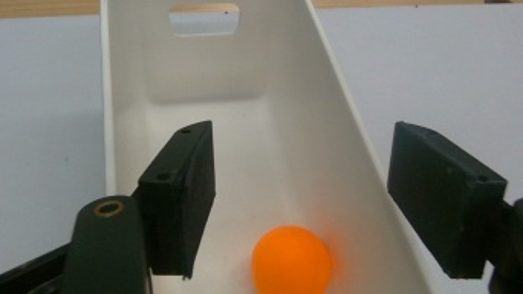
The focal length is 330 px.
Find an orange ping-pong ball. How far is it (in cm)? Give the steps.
Location: (289, 259)
Edge pixels: (253, 267), (331, 267)
Apparent size = 331 - 253 = 78 px
Physical size: about 4.1 cm
Depth = focal length * physical size / apparent size = 330 * 4.1 / 78 = 17.3 cm
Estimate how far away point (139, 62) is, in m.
0.203
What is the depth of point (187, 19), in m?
0.280
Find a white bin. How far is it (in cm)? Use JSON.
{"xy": [251, 78], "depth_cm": 23.7}
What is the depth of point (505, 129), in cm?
27.9
